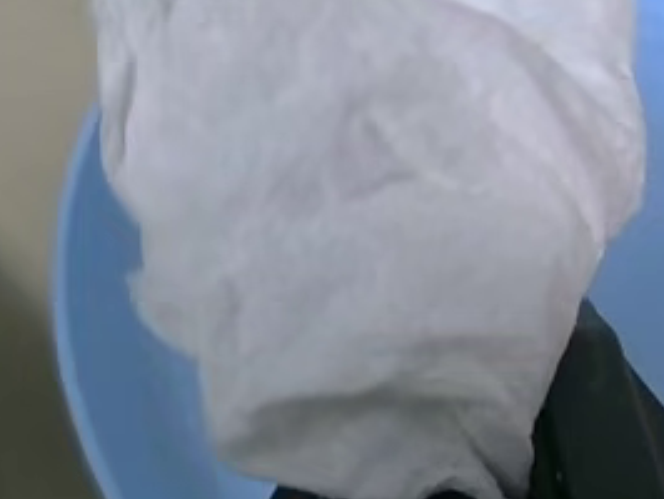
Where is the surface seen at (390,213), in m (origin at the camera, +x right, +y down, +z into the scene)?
(0.004, -0.002, 0.066)

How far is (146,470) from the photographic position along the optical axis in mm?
165

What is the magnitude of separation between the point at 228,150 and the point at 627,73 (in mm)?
36

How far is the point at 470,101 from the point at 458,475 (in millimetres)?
26

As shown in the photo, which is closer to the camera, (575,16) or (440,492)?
(440,492)

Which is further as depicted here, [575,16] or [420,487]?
[575,16]

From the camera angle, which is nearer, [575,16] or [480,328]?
[480,328]

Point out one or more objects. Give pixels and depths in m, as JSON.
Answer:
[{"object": "crumpled white tissue", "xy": [373, 200], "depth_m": 0.067}]

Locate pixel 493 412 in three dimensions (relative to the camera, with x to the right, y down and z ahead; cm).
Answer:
(1.0, 1.1, 6.4)

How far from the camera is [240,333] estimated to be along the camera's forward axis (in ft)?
0.214

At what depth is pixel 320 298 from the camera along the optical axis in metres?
0.064

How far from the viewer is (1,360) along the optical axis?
195mm

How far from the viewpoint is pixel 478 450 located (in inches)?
2.54

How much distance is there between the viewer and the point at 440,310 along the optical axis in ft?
0.207

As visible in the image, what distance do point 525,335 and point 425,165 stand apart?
13 millimetres

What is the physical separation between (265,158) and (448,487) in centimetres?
2.5

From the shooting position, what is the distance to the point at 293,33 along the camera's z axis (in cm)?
7.3

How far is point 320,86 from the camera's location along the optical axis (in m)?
0.070
